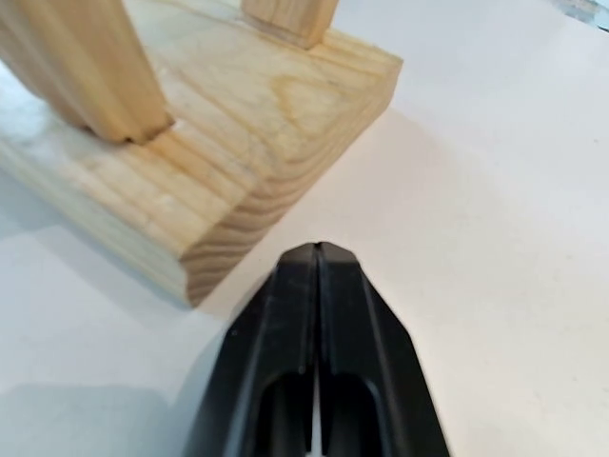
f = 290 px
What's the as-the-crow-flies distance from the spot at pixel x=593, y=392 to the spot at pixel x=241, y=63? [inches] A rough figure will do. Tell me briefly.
roughly 7 inches

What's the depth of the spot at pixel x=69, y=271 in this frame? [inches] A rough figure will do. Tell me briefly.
Looks like 3 inches.

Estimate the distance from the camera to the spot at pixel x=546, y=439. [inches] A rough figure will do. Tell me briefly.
Looks like 3 inches.

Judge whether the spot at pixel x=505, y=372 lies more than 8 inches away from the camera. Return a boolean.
False

